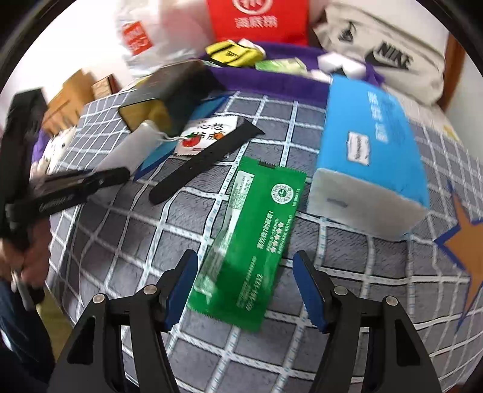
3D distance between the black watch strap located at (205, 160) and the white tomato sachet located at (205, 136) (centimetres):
4
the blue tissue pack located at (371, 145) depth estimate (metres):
0.10
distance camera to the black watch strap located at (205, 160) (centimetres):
18
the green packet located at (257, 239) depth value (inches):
5
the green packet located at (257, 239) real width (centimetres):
5
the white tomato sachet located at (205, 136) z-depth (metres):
0.19
